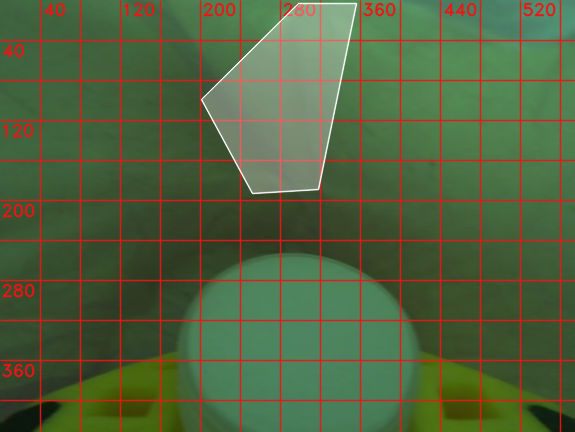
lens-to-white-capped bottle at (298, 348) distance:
6.0 cm
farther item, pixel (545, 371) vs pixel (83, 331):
pixel (83, 331)
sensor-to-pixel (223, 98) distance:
13.0 cm
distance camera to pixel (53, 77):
9.7 cm
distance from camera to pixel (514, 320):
17.1 cm
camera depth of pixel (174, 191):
18.5 cm
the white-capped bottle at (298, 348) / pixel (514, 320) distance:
15.2 cm
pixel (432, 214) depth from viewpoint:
17.3 cm
